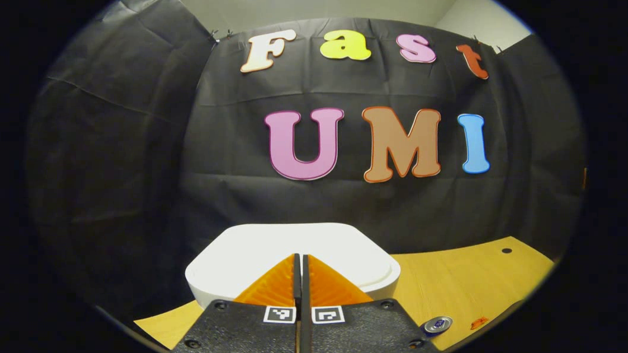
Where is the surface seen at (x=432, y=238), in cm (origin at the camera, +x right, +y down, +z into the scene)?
(48.1, 28.9, 61.4)

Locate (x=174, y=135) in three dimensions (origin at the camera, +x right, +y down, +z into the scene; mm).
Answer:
(-585, -187, 610)

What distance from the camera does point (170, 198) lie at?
0.61 m

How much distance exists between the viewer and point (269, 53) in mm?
686

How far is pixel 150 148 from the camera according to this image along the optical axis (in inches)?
19.01

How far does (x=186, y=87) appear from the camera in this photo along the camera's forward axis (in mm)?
618

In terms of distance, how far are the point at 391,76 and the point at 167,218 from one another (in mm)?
1135

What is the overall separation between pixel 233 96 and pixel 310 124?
0.39 meters

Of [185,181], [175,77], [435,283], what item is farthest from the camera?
[185,181]

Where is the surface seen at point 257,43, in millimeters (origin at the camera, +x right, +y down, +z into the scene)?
(-284, -782, 703)

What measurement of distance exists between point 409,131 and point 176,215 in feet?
3.37

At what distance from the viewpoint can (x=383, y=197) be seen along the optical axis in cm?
63.0

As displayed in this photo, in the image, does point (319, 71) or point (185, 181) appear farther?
point (185, 181)

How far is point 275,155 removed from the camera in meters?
0.68

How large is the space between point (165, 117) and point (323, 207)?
747 millimetres

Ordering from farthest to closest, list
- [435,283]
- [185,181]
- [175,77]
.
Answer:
[185,181], [175,77], [435,283]

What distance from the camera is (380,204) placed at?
636 millimetres

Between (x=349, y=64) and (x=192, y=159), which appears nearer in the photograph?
(x=349, y=64)

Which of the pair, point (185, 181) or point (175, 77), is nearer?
point (175, 77)

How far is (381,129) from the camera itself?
585 millimetres

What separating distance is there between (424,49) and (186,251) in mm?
1567

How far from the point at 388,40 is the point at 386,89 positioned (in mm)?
350

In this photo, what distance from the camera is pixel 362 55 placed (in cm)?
62.2
